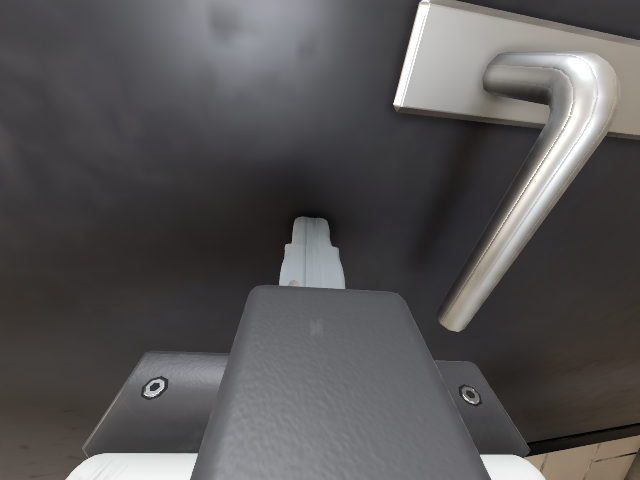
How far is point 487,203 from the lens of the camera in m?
0.182

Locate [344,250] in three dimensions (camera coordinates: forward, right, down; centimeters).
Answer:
(18.7, 1.8, 0.8)

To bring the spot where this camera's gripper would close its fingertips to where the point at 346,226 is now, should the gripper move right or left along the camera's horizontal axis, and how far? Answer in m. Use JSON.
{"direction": "right", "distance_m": 0.024}

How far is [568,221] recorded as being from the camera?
205 millimetres

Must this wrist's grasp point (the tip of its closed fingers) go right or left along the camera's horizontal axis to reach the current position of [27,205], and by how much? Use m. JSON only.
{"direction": "left", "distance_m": 0.148}

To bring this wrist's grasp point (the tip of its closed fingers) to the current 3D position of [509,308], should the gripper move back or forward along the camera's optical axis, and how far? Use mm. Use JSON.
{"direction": "forward", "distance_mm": 102}

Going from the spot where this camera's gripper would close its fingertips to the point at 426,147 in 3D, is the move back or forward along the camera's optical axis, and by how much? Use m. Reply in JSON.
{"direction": "back", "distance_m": 0.019}

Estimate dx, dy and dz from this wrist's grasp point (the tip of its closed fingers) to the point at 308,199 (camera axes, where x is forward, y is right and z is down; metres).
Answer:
(-0.010, -0.001, -0.018)

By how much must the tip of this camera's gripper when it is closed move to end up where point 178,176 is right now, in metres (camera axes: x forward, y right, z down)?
(-0.031, -0.070, -0.027)

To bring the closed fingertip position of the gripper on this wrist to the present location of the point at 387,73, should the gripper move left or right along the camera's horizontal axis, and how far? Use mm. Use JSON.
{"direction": "right", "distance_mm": 39}

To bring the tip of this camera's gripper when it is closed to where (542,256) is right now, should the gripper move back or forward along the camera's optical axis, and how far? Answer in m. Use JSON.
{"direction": "forward", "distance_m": 0.059}

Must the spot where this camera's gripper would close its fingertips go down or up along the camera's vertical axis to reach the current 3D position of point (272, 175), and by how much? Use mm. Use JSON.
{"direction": "up", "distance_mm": 30}

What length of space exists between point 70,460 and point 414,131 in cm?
53.5

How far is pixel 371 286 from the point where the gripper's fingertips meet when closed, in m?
0.083

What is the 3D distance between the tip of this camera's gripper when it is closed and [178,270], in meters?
0.095

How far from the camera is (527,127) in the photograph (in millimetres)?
152

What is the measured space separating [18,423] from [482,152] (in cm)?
47.8

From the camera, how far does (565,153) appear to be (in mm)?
93

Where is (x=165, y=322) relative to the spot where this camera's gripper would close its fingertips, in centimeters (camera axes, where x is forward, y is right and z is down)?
(3.4, -11.7, 7.3)

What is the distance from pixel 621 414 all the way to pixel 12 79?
1.197 meters
